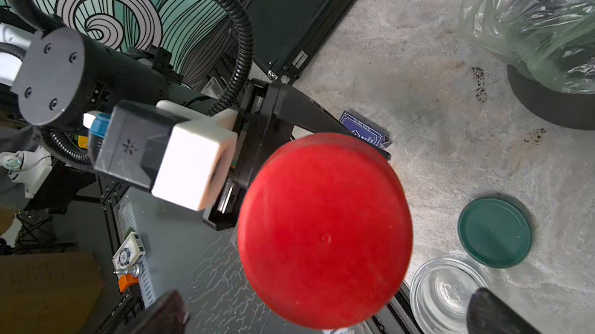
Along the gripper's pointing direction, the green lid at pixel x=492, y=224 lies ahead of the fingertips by 22.3 cm.
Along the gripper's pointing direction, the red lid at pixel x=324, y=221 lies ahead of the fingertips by 1.2 cm.
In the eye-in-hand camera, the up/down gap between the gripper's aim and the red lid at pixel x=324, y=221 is 2.3 cm up.
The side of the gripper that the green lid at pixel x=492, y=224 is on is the right.
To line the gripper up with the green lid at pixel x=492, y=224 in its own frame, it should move 21.8 cm right and 16.5 cm down.
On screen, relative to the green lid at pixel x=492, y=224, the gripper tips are lower.
